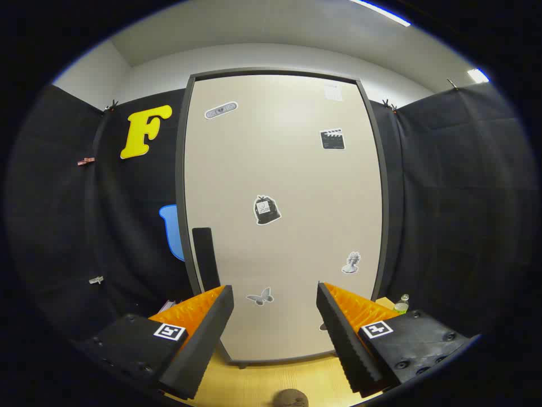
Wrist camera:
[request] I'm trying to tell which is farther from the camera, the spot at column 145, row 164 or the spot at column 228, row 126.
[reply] The spot at column 145, row 164
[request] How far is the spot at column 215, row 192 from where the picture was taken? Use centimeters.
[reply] 28.5 cm
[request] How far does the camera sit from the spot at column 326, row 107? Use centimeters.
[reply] 28.7 cm
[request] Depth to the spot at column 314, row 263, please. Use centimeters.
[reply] 28.9 cm
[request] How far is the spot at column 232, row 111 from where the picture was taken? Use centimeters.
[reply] 28.5 cm
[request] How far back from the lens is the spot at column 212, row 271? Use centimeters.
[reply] 28.7 cm
